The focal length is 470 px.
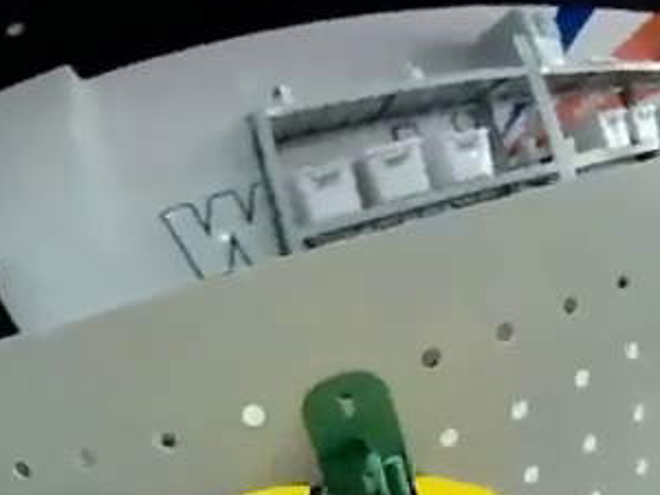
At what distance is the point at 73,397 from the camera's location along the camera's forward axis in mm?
112

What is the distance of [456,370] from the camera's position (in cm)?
12.9

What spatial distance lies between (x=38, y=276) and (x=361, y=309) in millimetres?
2622

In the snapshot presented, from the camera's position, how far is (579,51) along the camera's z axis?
299.7 cm

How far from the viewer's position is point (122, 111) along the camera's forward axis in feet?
8.257

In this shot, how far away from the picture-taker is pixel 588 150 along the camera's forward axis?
2579 mm

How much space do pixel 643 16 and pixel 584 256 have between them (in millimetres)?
4534

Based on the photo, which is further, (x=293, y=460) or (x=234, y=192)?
(x=234, y=192)

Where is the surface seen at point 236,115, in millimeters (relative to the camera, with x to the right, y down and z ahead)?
(-550, -771, 2625)

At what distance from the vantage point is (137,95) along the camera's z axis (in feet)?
8.327

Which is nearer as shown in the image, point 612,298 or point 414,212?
point 612,298

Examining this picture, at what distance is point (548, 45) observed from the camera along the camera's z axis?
2.408 metres

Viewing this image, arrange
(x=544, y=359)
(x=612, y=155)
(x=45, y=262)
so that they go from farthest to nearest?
(x=612, y=155) > (x=45, y=262) > (x=544, y=359)

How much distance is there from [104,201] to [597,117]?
9.818 feet

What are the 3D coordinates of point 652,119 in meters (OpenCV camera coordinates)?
(2.170, -0.892, 2.540)

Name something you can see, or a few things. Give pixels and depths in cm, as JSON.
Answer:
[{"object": "white pegboard mounting plate", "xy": [566, 386], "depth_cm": 13.4}, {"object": "green hook assembly", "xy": [357, 445], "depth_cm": 12.2}]

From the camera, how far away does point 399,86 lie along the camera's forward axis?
223.1 cm

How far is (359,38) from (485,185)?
4.224 feet
